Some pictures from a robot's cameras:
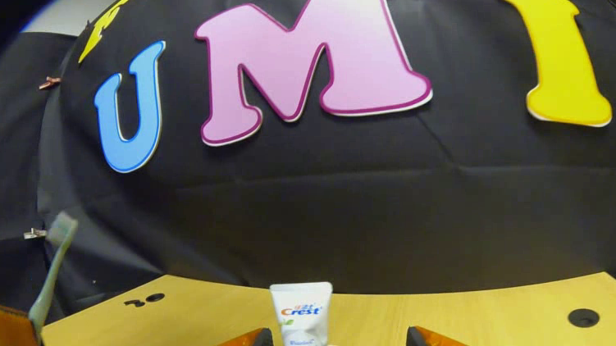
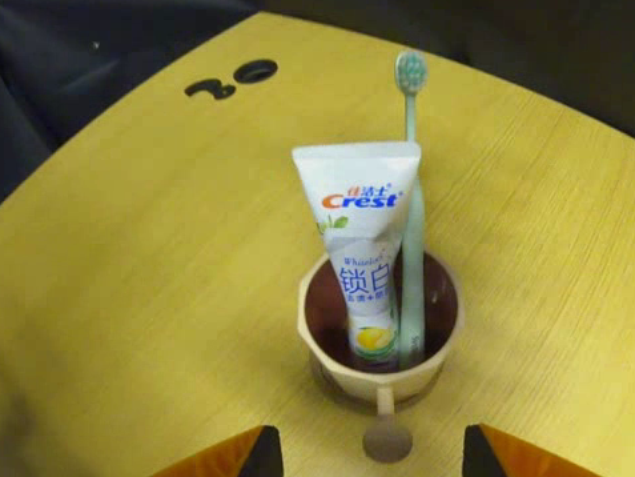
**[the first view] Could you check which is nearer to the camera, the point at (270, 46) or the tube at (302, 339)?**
the tube at (302, 339)

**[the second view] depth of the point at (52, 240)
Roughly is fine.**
42 cm

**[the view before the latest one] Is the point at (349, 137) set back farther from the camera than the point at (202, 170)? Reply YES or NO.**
NO

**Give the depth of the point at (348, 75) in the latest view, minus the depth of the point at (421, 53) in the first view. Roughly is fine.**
15 cm

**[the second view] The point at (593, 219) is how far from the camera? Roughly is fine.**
31 cm

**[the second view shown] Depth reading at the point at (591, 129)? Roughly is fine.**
35 cm

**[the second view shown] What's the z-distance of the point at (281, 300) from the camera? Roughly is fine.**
32 cm

